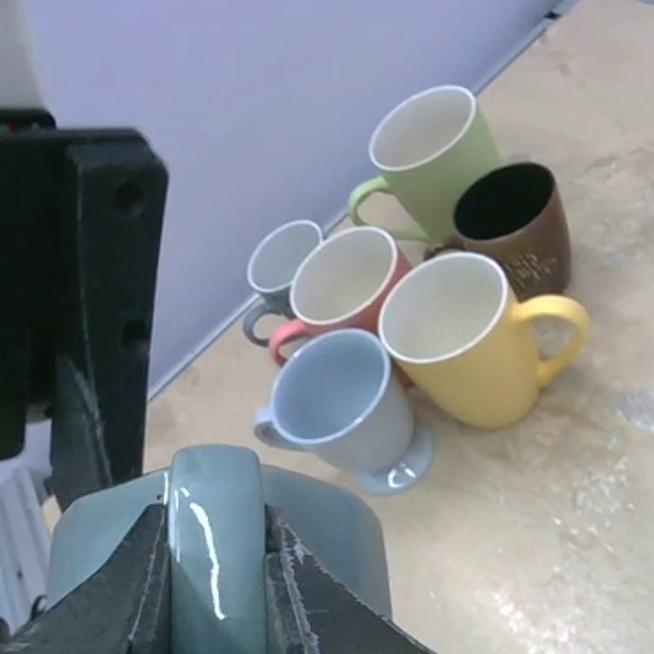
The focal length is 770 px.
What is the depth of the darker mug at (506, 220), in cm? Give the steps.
Physical span ≈ 7.9 cm
Endpoints: (460, 198), (569, 251)
Span in the image = √((569 − 460)² + (251 − 198)²) = 121 px
Distance from the camera = focal length × physical span / span in the image = 770 × 7.9 / 121 = 50.3 cm
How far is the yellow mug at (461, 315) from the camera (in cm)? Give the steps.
Physical span ≈ 11.1 cm
Endpoints: (410, 272), (545, 385)
Span in the image = √((545 − 410)² + (385 − 272)²) = 176 px
Distance from the camera = focal length × physical span / span in the image = 770 × 11.1 / 176 = 48.6 cm
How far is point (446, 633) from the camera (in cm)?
46.2
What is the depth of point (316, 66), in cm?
68.7
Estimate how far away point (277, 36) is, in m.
0.659
